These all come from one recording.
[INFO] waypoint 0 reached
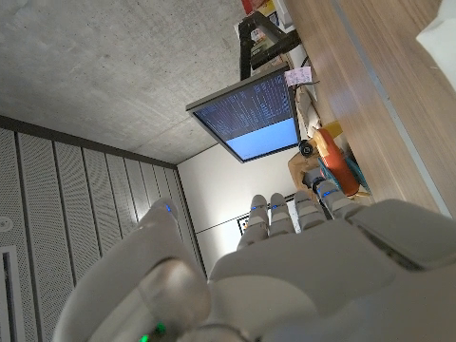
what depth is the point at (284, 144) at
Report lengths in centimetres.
112 centimetres
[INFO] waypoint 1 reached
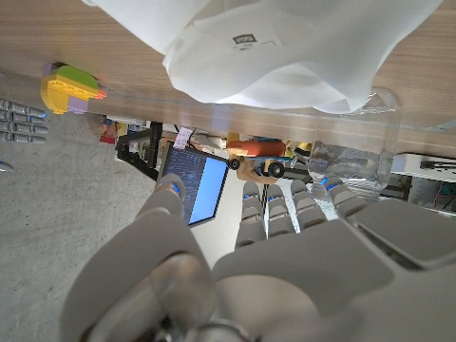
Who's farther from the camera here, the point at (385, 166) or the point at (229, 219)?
the point at (229, 219)
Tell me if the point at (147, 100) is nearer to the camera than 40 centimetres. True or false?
false
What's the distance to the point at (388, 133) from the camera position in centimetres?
26 centimetres
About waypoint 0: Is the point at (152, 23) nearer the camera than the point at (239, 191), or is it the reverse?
the point at (152, 23)
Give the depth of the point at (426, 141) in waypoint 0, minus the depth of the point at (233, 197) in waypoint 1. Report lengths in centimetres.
-223 centimetres
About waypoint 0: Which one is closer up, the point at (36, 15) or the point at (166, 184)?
the point at (36, 15)
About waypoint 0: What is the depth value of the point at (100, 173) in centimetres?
172 centimetres
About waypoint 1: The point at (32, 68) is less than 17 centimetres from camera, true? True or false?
false
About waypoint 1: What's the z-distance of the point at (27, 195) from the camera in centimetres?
94 centimetres
